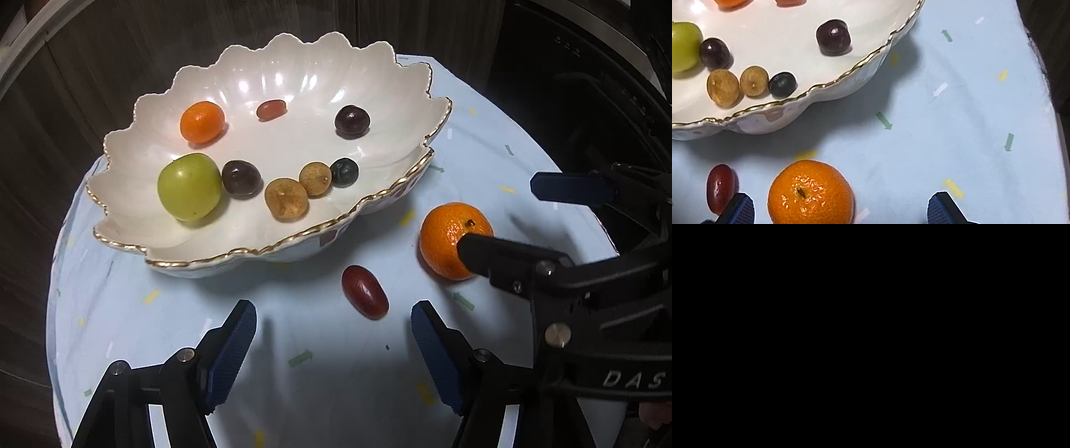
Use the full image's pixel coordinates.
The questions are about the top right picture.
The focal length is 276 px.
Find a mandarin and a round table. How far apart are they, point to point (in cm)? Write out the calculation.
Mandarin: pixel (811, 201), depth ≈ 13.0 cm
Round table: pixel (992, 91), depth ≈ 19.3 cm
Gap in the image plane ≈ 14.8 cm
Depth gap = 19.3 - 13.0 = 6.3 cm
Straight-line distance = sqrt(gap in the image plane^2 + depth gap^2) = sqrt(14.8^2 + 6.3^2) = 16.1 cm
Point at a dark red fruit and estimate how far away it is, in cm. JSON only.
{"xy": [720, 187], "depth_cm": 15.9}
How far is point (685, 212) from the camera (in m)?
0.16
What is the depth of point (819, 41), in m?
0.21
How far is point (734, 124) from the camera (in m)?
0.13
